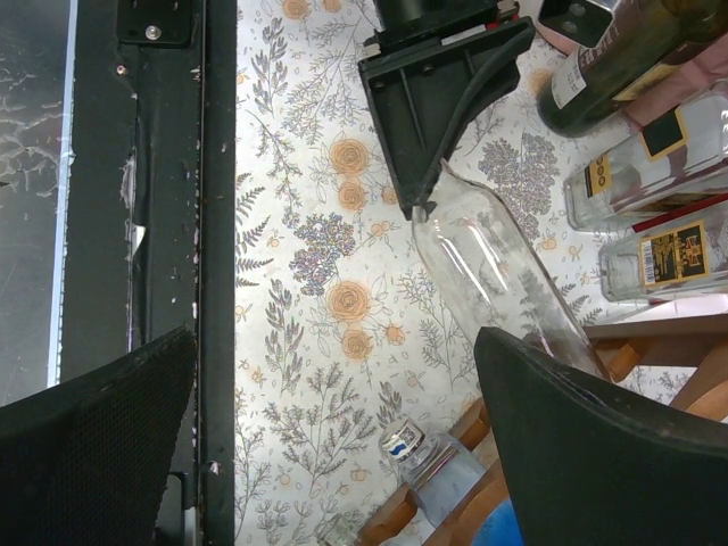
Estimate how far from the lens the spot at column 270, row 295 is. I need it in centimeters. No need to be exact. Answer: 47 centimeters or so.
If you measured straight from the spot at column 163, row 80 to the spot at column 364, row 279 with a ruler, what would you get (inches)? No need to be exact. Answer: Looks like 11 inches.
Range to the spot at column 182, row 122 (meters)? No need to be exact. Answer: Maybe 0.48 meters.
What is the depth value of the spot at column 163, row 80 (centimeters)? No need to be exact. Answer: Maybe 48 centimeters.
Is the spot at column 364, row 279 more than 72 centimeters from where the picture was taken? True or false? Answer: False
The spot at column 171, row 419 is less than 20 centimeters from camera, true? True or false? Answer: True
